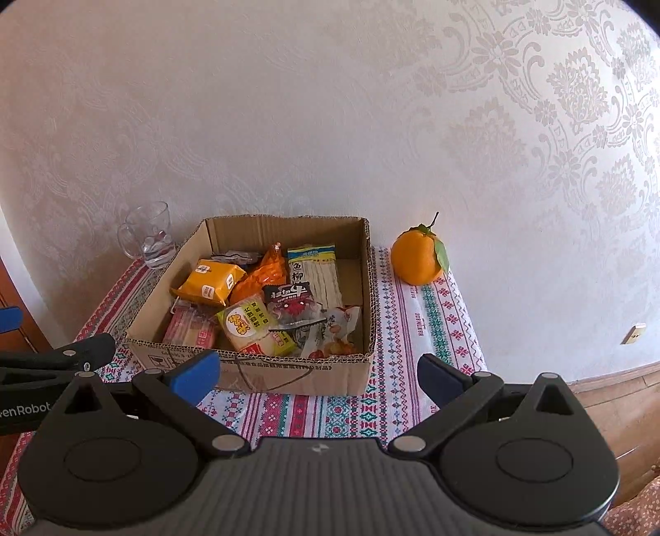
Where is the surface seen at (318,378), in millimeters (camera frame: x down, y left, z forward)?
(85, 0, 265)

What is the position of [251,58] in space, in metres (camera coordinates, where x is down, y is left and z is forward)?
(-0.312, 0.094, 0.338)

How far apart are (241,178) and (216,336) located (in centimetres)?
25.8

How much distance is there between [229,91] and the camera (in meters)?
0.369

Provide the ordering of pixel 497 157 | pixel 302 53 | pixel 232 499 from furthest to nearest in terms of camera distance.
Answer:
pixel 497 157, pixel 302 53, pixel 232 499

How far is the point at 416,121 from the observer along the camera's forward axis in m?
0.380

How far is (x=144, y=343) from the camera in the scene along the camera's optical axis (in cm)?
26.3

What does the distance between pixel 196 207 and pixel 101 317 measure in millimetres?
244

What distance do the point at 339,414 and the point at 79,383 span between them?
255mm

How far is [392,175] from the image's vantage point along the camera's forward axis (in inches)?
17.15

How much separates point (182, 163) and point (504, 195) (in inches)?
21.03

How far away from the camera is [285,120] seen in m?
0.395

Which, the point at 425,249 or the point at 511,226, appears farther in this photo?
the point at 511,226

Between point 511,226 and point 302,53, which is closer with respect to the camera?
point 302,53

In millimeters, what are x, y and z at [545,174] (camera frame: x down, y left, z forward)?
(-185, -387, 394)

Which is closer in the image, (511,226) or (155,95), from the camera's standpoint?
(155,95)

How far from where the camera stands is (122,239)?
1.695 feet

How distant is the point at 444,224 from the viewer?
18.78 inches

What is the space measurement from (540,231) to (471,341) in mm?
301

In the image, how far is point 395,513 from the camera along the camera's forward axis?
3.7 cm

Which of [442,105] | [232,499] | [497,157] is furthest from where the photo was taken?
[497,157]

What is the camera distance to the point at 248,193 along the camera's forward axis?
47.0 cm

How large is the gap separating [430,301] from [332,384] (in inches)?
8.31
